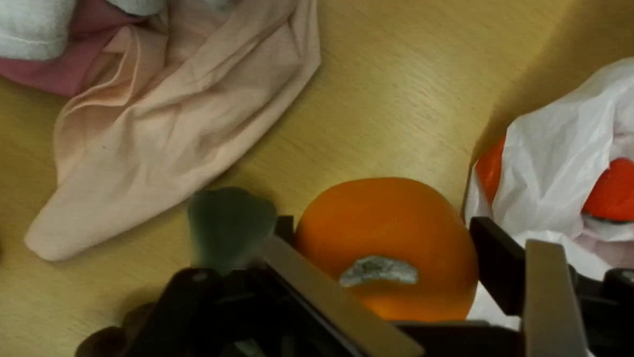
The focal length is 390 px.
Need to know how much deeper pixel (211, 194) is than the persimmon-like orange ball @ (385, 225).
12.6 cm

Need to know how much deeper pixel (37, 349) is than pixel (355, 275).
15.7 cm

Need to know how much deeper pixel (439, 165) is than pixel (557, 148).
4.1 cm

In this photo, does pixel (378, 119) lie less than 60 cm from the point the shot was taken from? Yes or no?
yes

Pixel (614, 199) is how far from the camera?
28.5 cm

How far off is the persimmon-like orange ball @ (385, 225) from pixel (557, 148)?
19.4 cm

